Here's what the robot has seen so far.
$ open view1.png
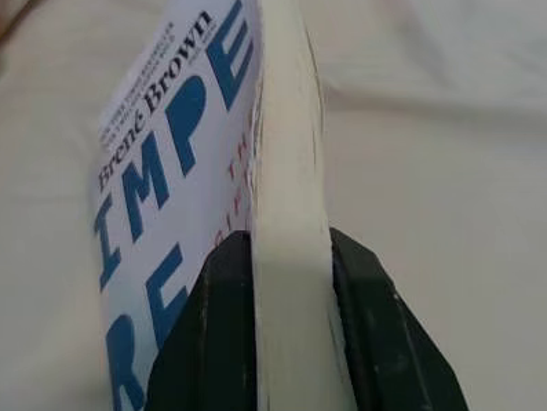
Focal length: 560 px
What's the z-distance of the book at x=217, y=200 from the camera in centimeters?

In camera coordinates, the book at x=217, y=200 has a depth of 14.8 centimeters.

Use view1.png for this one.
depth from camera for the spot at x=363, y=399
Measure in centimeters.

Along the camera's viewing axis, the spot at x=363, y=399 is 6.9 centimeters out.

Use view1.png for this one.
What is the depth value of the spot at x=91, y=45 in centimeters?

The range from the camera to the spot at x=91, y=45 is 30.7 centimeters.

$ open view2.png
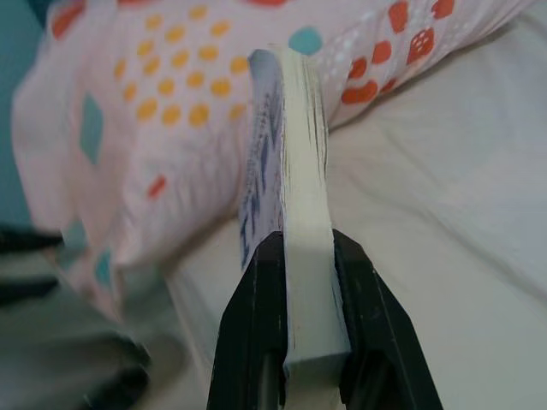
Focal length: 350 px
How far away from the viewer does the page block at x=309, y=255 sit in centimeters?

Along the camera's viewing axis, the page block at x=309, y=255 is 8.1 centimeters out.

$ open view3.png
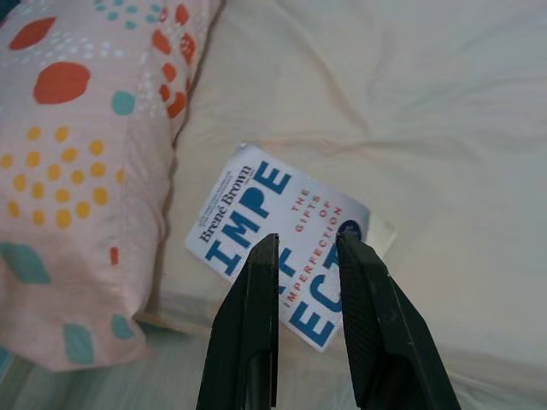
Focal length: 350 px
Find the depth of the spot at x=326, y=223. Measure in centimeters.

Seen from the camera, the spot at x=326, y=223 lies at a depth of 35.1 centimeters.

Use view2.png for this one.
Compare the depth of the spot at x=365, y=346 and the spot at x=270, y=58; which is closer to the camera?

Of the spot at x=270, y=58 and the spot at x=365, y=346, the one nearer the lens is the spot at x=365, y=346.

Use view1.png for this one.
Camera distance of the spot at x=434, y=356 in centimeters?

The distance from the camera to the spot at x=434, y=356 is 7.3 centimeters.

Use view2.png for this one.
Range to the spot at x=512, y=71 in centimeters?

The distance from the camera to the spot at x=512, y=71 comes out to 42.1 centimeters.

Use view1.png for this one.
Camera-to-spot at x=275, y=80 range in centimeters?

Judging by eye, the spot at x=275, y=80 is 12.0 centimeters from the camera.

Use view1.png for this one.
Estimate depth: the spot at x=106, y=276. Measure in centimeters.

The camera is separated from the spot at x=106, y=276 by 21.1 centimeters.

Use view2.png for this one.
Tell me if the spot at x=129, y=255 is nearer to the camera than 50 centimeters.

yes

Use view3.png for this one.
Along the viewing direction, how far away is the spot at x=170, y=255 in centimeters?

The image puts the spot at x=170, y=255 at a depth of 41.3 centimeters.

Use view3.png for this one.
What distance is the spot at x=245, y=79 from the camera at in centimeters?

From the lens, the spot at x=245, y=79 is about 51.9 centimeters away.

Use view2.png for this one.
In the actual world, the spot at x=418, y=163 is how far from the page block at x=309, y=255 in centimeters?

Going straight from the spot at x=418, y=163 to the page block at x=309, y=255 covers 29.9 centimeters.

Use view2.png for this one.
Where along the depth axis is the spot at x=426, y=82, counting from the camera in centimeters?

The spot at x=426, y=82 appears at a camera distance of 42.3 centimeters.

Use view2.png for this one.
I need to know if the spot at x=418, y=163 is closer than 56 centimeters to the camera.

yes

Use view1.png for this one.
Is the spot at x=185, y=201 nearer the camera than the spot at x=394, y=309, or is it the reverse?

Between the spot at x=185, y=201 and the spot at x=394, y=309, the one more in the foreground is the spot at x=394, y=309.

